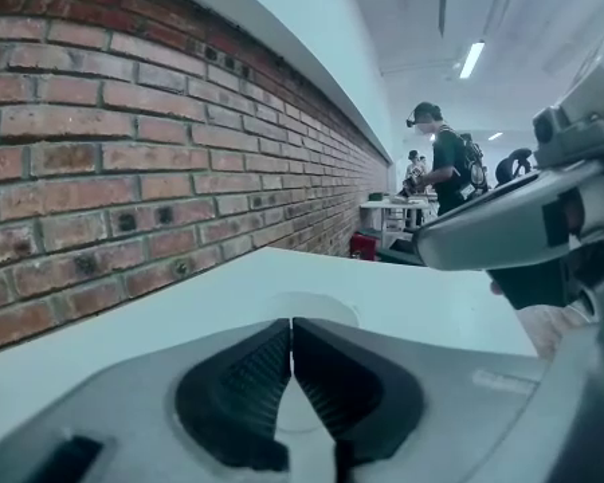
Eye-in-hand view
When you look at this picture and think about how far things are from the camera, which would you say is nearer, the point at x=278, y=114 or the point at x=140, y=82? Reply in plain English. The point at x=140, y=82.
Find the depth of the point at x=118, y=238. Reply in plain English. Maybe 10.9 inches.
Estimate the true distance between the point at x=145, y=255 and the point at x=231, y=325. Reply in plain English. Around 8.7 inches.
